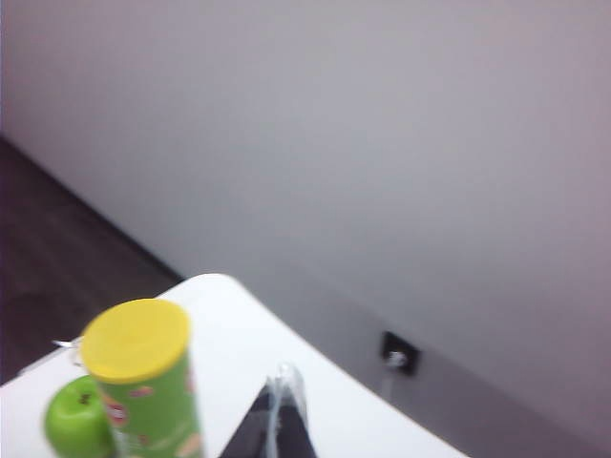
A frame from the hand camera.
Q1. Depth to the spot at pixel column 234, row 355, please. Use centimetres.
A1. Approximately 55.2 centimetres.

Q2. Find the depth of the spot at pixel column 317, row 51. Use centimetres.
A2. Approximately 80.4 centimetres.

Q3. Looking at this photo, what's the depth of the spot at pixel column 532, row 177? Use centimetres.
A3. Approximately 62.7 centimetres.

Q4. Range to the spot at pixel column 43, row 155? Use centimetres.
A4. Approximately 231.1 centimetres.

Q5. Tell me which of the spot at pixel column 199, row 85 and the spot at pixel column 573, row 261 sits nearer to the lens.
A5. The spot at pixel column 573, row 261.

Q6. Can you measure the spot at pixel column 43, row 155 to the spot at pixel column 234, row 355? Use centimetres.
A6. Approximately 226.7 centimetres.

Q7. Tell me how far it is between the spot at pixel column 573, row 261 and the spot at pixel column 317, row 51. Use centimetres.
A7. Approximately 55.4 centimetres.

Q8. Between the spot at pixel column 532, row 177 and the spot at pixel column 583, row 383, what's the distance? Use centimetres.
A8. Approximately 34.5 centimetres.

